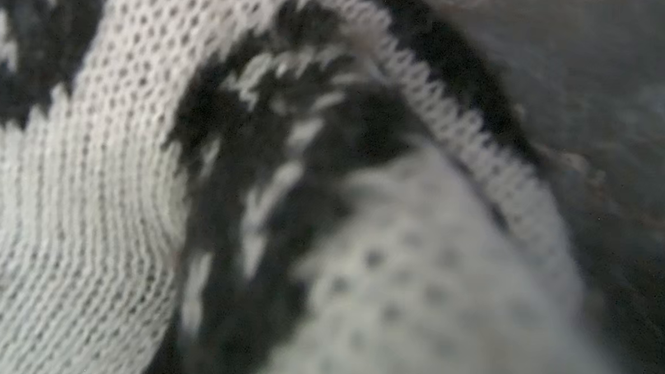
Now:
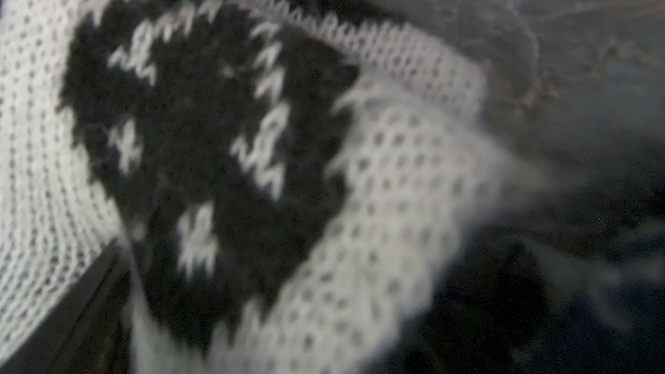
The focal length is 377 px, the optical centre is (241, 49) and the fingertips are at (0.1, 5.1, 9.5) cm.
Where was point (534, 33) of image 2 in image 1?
out of view
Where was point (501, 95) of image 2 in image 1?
[637, 212]
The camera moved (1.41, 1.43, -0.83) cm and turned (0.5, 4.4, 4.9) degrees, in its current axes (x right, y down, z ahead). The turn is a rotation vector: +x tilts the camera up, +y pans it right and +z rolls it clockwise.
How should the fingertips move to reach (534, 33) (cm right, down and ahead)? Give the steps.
Match in image 1: out of view, so can't triangulate
Estimated depth ≈ 8.7 cm
Right of the camera = (x − centre x) × depth / focal length = (534 − 241) × 8.7 / 377 = 6.8 cm
Down from the camera = (y − centre y) × depth / focal length = (33 − 49) × 8.7 / 377 = -0.4 cm
Offset = (right, down, depth) − fingertips = (6.8, -0.4, 8.7) − (0.1, 5.1, 9.5) = (6.7, -5.5, -0.8) cm
Is that point where the fingertips would close? no
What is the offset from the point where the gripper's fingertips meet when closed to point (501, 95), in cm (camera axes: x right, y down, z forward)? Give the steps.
Match in image 1: (637, 212)
Lens distortion: small
Corrected for the turn = (637, 212) rotated by (-0.5, -4.4, -4.9) degrees = (593, 173)
Shift in x = 593 − 501 = 92 px
Pixels from centre = 593 − 241 = 352 px
Depth = (focal length × move right − pixels from centre × move ahead) / shift = (377 × 1.41 − 352 × (-0.83)) / 92 = (531.57 − (-292.16)) / 92 = 823.73 / 92 = 9.0 cm
Right of the camera = (x − centre x) × depth / focal length = (501 − 241) × 9.0 / 377 = 6.2 cm
Down from the camera = (y − centre y) × depth / focal length = (95 − 49) × 9.0 / 377 = 1.1 cm
Offset = (right, down, depth) − fingertips = (6.2, 1.1, 9.0) − (0.1, 5.1, 9.5) = (6.1, -4.0, -0.5) cm
Is that point where the fingertips would close? no
